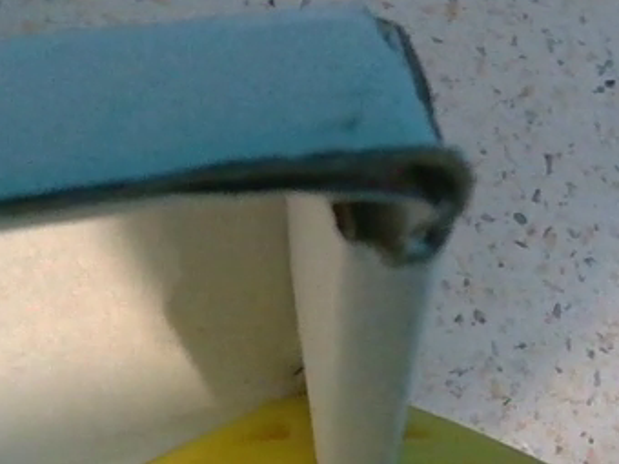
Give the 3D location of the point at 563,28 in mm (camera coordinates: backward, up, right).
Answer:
(-170, 50, 63)

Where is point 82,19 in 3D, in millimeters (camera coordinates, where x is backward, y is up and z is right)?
(-146, 44, -47)

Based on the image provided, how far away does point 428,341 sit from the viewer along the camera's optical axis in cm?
15.4

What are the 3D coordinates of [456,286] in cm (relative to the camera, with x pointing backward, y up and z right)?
(-15.7, -1.2, 3.2)

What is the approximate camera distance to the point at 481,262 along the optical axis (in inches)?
6.23

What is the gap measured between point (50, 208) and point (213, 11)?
0.12m

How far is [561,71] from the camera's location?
16.8cm

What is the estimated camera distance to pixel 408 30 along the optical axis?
0.529 feet

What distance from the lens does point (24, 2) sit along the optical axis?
0.474ft

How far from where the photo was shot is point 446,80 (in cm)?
16.2

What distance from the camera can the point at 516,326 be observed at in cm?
15.8

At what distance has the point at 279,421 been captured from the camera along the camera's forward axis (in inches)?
3.36

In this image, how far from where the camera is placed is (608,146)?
16.9 centimetres
